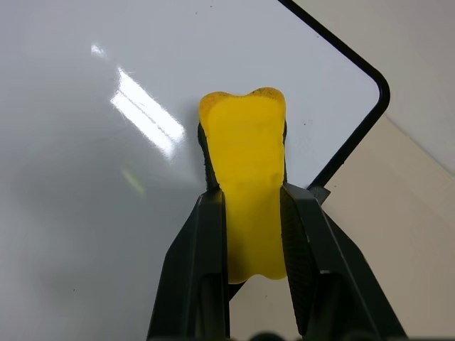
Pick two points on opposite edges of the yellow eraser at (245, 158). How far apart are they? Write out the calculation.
Physical size ≈ 6.3 cm
Edge pixels: (241, 95), (255, 274)
Size in pixels = √((255 − 241)² + (274 − 95)²) = 180 px
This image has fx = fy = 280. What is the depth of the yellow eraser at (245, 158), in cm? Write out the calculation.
Depth = focal length × physical size ÷ size in pixels = 280 × 6.3 ÷ 180 = 9.8 cm
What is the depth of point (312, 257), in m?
0.066
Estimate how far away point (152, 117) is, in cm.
12.1
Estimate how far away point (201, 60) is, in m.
0.126
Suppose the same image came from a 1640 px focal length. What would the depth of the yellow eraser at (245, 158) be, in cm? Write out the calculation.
Depth = focal length × physical size ÷ size in pixels = 1640 × 6.3 ÷ 180 = 57.4 cm
